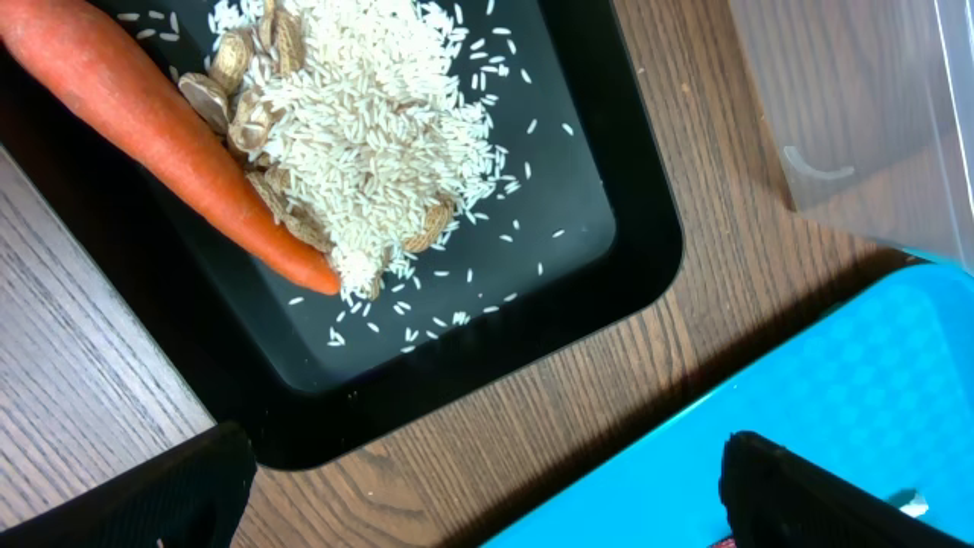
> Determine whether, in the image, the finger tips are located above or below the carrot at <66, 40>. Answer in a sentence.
In the image, the finger tips are below the carrot at <66, 40>.
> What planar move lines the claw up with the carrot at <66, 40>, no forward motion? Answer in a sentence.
Before approaching the carrot at <66, 40>, the arm must first move 12.5 cm to the left and 7.1 cm up.
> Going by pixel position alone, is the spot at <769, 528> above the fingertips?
No.
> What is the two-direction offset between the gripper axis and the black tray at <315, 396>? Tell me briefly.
Shift 7.7 cm to the left and 7.4 cm down.
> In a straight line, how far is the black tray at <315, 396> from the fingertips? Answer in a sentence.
The straight-line distance between the gripper tips and the black tray at <315, 396> is 14.9 cm.
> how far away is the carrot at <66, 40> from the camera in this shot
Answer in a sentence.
Along the camera's viewing axis, the carrot at <66, 40> is 14.6 cm out.
